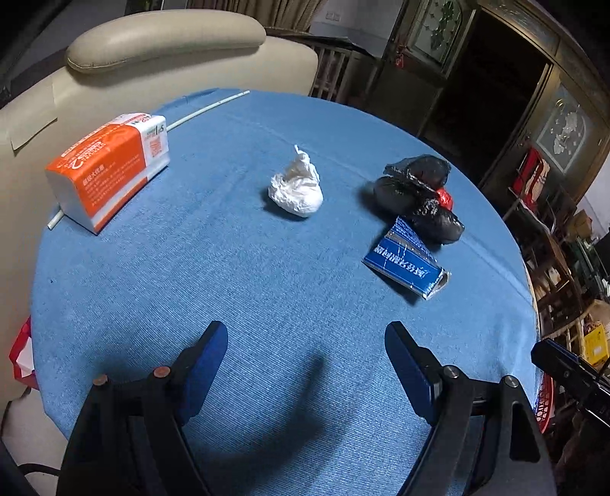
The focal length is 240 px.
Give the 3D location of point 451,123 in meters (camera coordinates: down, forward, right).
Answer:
(-2.028, 2.489, 2.167)

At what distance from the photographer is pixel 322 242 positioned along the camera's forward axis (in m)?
0.21

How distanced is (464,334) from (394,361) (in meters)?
0.15

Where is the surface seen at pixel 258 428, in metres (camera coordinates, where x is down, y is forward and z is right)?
(0.099, 0.112, -0.027)

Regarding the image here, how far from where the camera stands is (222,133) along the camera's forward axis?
0.31 meters

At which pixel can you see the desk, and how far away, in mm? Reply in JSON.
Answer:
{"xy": [267, 305], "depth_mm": 164}

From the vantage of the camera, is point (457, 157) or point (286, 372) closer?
point (286, 372)

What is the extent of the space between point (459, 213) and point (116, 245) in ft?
1.57

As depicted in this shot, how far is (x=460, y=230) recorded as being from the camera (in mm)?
221

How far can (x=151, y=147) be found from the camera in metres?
0.19

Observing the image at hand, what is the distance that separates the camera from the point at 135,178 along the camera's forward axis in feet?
0.60

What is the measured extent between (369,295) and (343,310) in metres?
0.03

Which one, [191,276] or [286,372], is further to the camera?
[191,276]

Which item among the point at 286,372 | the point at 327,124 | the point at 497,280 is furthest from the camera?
the point at 327,124

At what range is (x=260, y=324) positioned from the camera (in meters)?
0.15

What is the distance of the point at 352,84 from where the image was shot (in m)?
1.53

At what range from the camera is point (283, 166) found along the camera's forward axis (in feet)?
0.91

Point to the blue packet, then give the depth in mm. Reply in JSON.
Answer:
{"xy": [406, 260], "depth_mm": 199}

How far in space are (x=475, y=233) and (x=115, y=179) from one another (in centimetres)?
48.9

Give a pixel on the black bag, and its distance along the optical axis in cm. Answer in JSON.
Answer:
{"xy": [416, 191], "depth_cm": 22.9}
